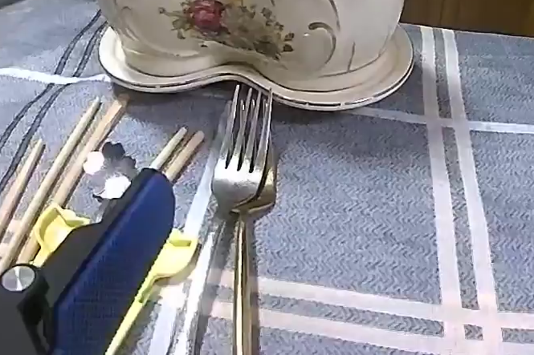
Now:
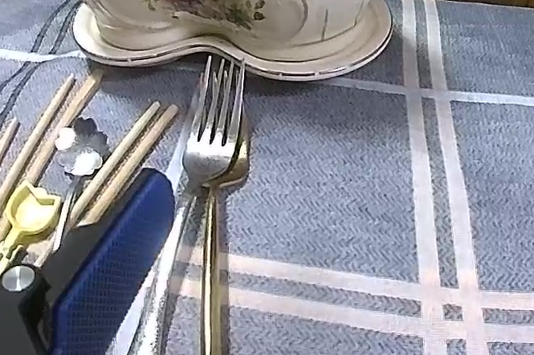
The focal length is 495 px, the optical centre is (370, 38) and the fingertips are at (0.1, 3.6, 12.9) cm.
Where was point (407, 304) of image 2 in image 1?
[430, 324]
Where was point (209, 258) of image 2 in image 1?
[240, 281]
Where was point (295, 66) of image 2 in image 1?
[322, 96]
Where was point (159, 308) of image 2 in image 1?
[190, 328]
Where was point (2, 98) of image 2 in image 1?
[27, 119]
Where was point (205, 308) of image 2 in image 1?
[236, 329]
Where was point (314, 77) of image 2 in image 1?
[339, 107]
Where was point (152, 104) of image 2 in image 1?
[179, 130]
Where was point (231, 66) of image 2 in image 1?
[259, 95]
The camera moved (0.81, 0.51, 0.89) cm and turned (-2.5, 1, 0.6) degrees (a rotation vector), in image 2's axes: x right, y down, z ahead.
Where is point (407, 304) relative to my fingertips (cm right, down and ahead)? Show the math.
In image 1: (430, 324)
Lens distortion: too large to triangulate
Estimated depth ≈ 16.4 cm
Right of the camera ≈ 1.4 cm
Down from the camera ≈ 9.9 cm
Offset = (right, down, depth) − fingertips = (1.4, 9.9, 16.4) − (0.1, 3.6, 12.9) = (1.3, 6.3, 3.5) cm
Between the fingers? no
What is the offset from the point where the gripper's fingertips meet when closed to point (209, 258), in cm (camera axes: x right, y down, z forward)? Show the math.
In image 1: (240, 281)
Lens distortion: too large to triangulate
Estimated depth ≈ 17.3 cm
Right of the camera ≈ -6.3 cm
Down from the camera ≈ 8.7 cm
Offset = (right, down, depth) − fingertips = (-6.3, 8.7, 17.3) − (0.1, 3.6, 12.9) = (-6.4, 5.1, 4.4) cm
Between the fingers? no
